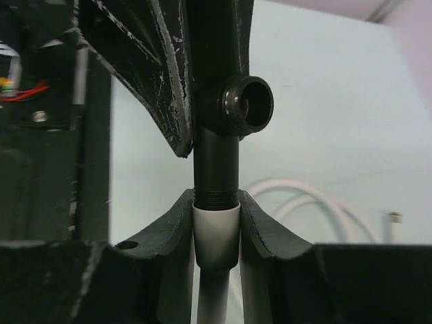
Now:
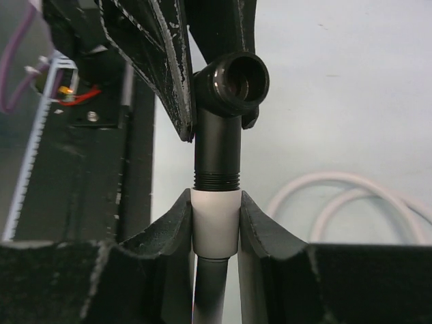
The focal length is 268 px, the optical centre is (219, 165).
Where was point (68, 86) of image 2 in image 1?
[6, 77]
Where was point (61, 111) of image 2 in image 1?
[0, 107]
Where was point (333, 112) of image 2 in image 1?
[285, 121]
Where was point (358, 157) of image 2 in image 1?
[306, 166]
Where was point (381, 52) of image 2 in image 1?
[328, 66]
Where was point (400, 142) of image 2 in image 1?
[340, 152]
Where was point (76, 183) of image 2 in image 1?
[22, 191]
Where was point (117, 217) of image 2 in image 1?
[73, 227]
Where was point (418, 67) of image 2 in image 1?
[356, 83]
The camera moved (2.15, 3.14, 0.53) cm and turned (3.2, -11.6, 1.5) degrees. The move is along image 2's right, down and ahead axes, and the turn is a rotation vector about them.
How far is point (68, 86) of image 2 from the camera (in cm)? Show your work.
Same point in image 1: (6, 77)
Lens distortion: small
With the camera's turn undone = (6, 77) rotated by (-3.2, 11.6, -1.5) degrees = (84, 107)
Parallax in y = 107 - 86 = 21 px
Pixels from centre = 107 - 165 = -58 px
Depth = (focal length * move down - pixels from centre * move ahead) / parallax = (268 * 3.14 - (-58) * 0.53) / 21 = (841.52 - (-30.74)) / 21 = 872.26 / 21 = 41.5 cm
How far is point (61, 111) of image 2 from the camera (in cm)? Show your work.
Same point in image 1: (0, 107)
Lens distortion: small
With the camera's turn undone = (0, 107) rotated by (-3.2, 11.6, -1.5) degrees = (79, 133)
Parallax in y = 133 - 111 = 22 px
Pixels from centre = 133 - 165 = -32 px
Depth = (focal length * move down - pixels from centre * move ahead) / parallax = (268 * 3.14 - (-32) * 0.53) / 22 = (841.52 - (-16.96)) / 22 = 858.48 / 22 = 39.0 cm
